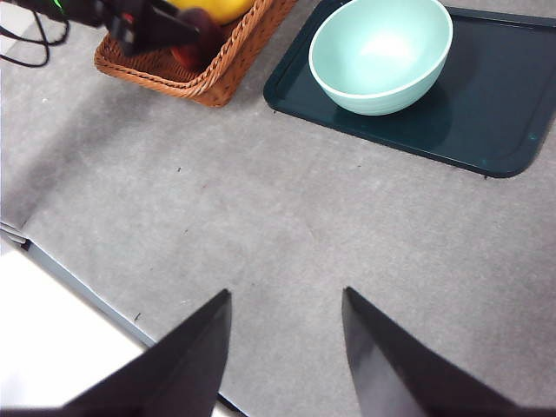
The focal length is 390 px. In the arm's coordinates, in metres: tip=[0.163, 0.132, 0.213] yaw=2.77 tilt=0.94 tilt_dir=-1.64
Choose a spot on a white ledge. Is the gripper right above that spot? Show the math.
White ledge: at (52, 340)
Spot straight below the gripper: (385, 373)
Offset right in the picture ≈ -0.321 m
Offset up in the picture ≈ 0.039 m
Picture right, in the arm's axes = (cos(yaw), sin(yaw)) = (cos(2.77), sin(2.77)) = (-0.932, 0.363)
Picture up, in the arm's axes = (-sin(yaw), cos(yaw)) = (-0.363, -0.932)
Move = offset right × picture right + offset up × picture up = -0.321 × (-0.932, 0.363) + 0.039 × (-0.363, -0.932) = (0.285, -0.153) m
New position = tip + move = (0.163, 0.132) + (0.285, -0.153) = (0.448, -0.021) m
Length of the move = √(0.285² + (-0.153)²) = 0.323 m
Lined up (within 0.02 m)? 0.323 ≥ 0.02, so no
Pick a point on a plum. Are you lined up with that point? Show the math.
Plum: at (195, 52)
Spot straight below the gripper: (385, 373)
Offset right in the picture ≈ -0.155 m
Offset up in the picture ≈ 0.320 m
Picture right, in the arm's axes = (cos(yaw), sin(yaw)) = (cos(2.77), sin(2.77)) = (-0.932, 0.363)
Picture up, in the arm's axes = (-sin(yaw), cos(yaw)) = (-0.363, -0.932)
Move = offset right × picture right + offset up × picture up = -0.155 × (-0.932, 0.363) + 0.320 × (-0.363, -0.932) = (0.028, -0.355) m
New position = tip + move = (0.163, 0.132) + (0.028, -0.355) = (0.191, -0.223) m
Length of the move = √(0.028² + (-0.355)²) = 0.356 m
Lined up (within 0.02 m)? 0.356 ≥ 0.02, so no
